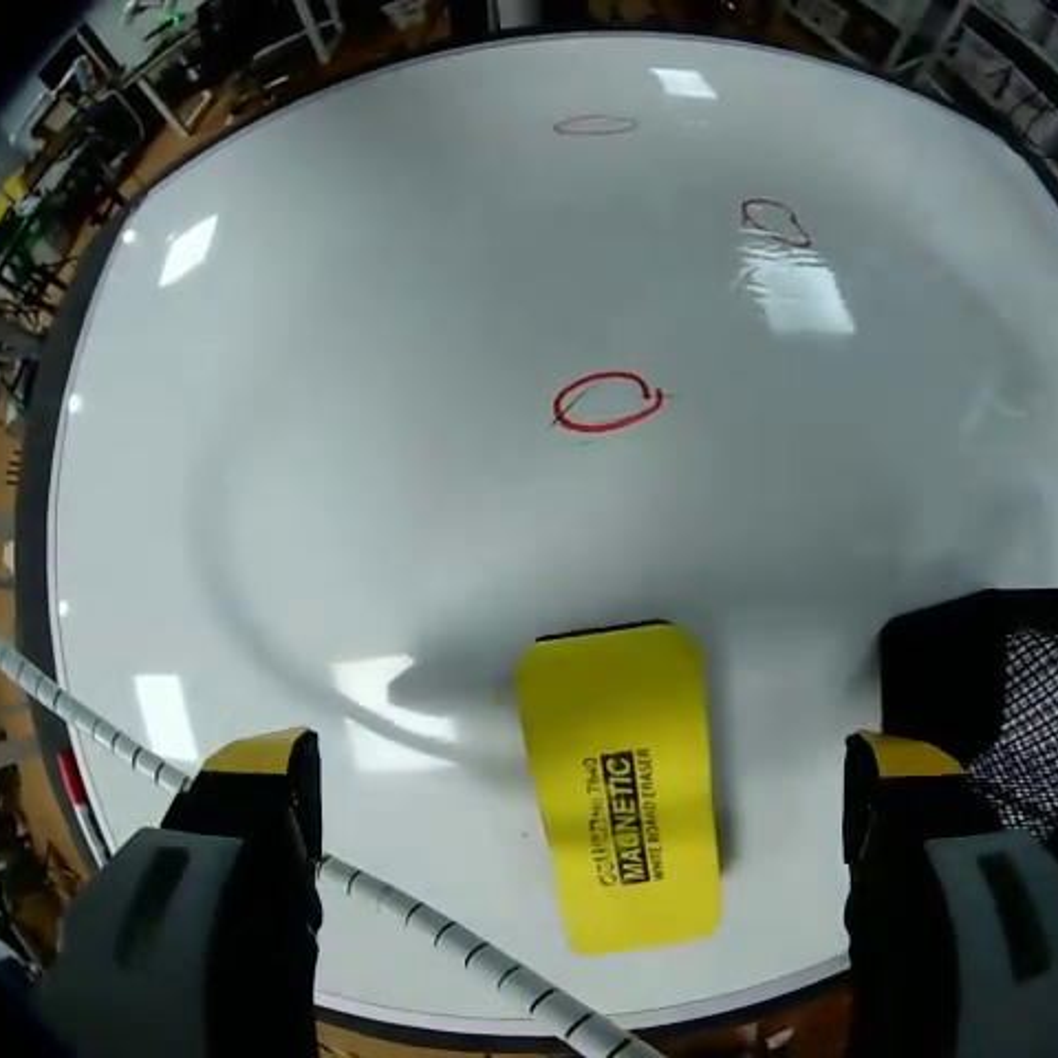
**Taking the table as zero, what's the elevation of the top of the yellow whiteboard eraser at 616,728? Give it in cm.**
About 2.6 centimeters.

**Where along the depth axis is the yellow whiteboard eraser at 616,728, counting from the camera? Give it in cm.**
About 11.4 centimeters.

